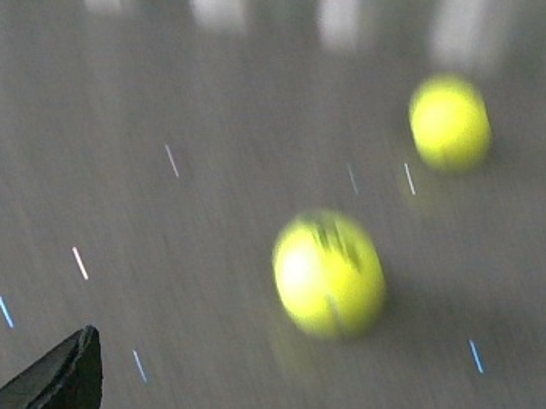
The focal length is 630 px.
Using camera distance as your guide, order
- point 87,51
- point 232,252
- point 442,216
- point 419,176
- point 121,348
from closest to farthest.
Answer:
1. point 121,348
2. point 232,252
3. point 442,216
4. point 419,176
5. point 87,51

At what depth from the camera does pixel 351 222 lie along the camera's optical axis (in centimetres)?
49.0

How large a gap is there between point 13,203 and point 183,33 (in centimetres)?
33.2

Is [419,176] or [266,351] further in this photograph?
[419,176]

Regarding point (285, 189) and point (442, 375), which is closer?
point (442, 375)

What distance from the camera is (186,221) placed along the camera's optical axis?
1.569ft

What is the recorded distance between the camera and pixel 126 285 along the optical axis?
0.424m

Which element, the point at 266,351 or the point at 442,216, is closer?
the point at 266,351

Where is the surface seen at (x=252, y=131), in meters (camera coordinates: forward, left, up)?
(0.580, 0.018, 0.067)

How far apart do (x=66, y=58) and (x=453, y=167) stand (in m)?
0.407

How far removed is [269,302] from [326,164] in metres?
0.170

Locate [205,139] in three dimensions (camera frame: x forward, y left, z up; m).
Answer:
(0.565, 0.060, 0.058)

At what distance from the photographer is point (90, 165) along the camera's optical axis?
1.714 feet

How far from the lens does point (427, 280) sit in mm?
447

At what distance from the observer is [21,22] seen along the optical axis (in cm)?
71.9

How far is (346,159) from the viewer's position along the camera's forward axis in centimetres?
55.4

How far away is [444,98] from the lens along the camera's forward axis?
540mm

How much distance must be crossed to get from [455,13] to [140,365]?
51.1cm

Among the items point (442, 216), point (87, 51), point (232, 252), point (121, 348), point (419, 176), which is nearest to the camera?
point (121, 348)

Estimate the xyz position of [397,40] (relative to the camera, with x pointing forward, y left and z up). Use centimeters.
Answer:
(71.4, -14.2, 18.6)

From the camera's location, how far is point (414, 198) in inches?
20.43

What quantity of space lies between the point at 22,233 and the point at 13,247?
0.015 meters

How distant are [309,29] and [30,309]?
1.534ft
